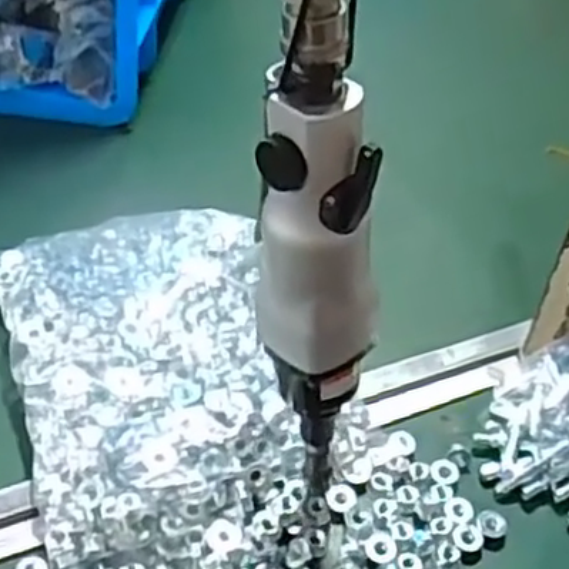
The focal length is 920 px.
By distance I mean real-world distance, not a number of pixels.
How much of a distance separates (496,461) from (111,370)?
234 millimetres

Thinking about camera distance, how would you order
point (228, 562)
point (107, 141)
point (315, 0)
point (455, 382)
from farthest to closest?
point (107, 141), point (455, 382), point (228, 562), point (315, 0)

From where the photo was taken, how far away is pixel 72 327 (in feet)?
1.860

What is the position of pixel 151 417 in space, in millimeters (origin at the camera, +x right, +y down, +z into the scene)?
(-73, 73, 512)

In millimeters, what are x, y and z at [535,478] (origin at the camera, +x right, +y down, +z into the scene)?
(146, 113, 534)

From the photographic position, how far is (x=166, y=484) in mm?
493

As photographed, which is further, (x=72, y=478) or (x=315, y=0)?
(x=72, y=478)

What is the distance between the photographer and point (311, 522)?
0.511 m

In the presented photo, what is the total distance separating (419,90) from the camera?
85.9 centimetres

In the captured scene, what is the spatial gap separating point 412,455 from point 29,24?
496 mm

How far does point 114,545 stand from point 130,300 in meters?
0.160

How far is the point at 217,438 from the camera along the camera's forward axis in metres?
0.511

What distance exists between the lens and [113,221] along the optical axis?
2.088ft

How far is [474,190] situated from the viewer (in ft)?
2.639

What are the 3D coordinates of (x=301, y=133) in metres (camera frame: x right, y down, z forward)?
(0.006, -0.056, 0.342)

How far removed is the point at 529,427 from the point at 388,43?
479 mm

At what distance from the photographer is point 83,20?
0.753 metres

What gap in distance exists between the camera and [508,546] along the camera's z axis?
515 millimetres

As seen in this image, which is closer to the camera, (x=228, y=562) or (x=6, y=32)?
(x=228, y=562)

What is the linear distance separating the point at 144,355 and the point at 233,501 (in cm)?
10.2

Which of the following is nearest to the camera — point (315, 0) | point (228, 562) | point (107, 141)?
point (315, 0)

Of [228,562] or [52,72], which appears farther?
[52,72]

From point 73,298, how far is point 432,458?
9.57 inches
